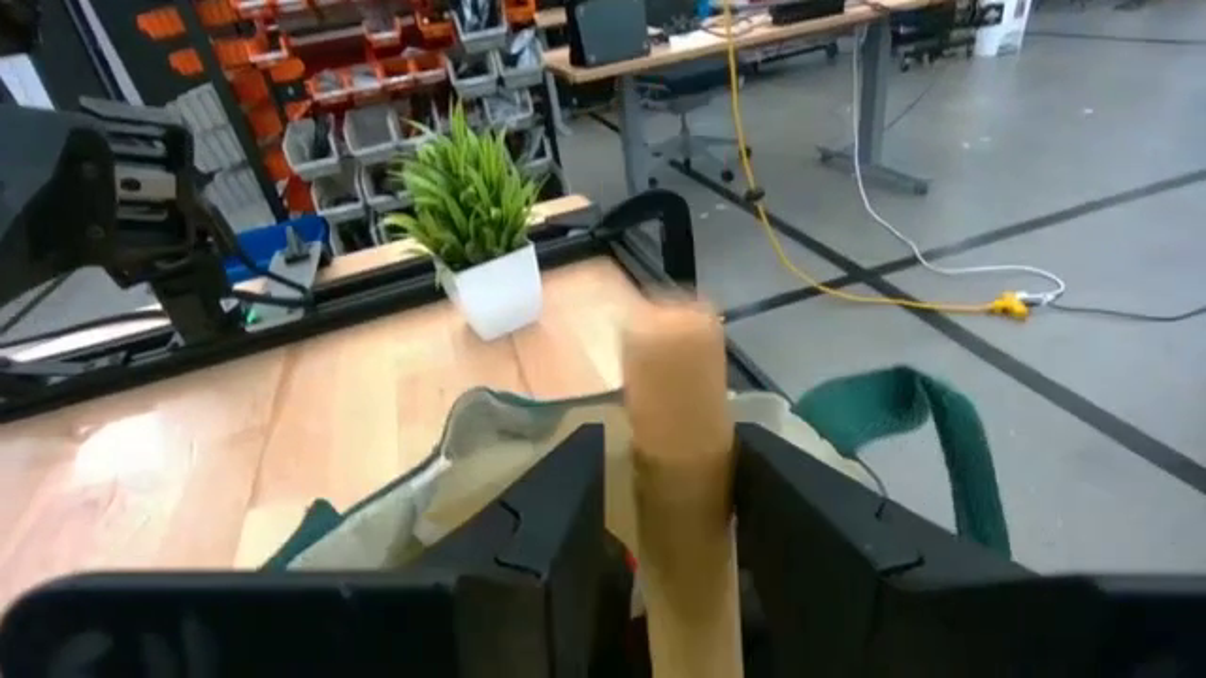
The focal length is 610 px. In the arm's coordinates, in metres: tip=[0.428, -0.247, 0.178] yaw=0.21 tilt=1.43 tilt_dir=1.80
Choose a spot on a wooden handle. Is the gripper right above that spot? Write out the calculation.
Wooden handle: pixel (675, 452)
Going straight down, the gripper lands at: (664, 444)
Offset right in the image ≈ 0.001 m
Offset up in the image ≈ -0.013 m
Image right, in the arm's axes = (cos(yaw), sin(yaw)) = (cos(0.21), sin(0.21)) = (0.978, 0.208)
Image up, in the arm's axes = (-sin(yaw), cos(yaw)) = (-0.208, 0.978)
Move = offset right × image right + offset up × image up = 0.001 × (0.978, 0.208) + (-0.013) × (-0.208, 0.978) = (0.004, -0.013) m
Target = tip + move = (0.428, -0.247) + (0.004, -0.013) = (0.432, -0.260) m
Distance to move = √(0.004² + (-0.013)²) = 0.014 m
Lined up (within 0.02 m)? 0.014 < 0.02, so yes
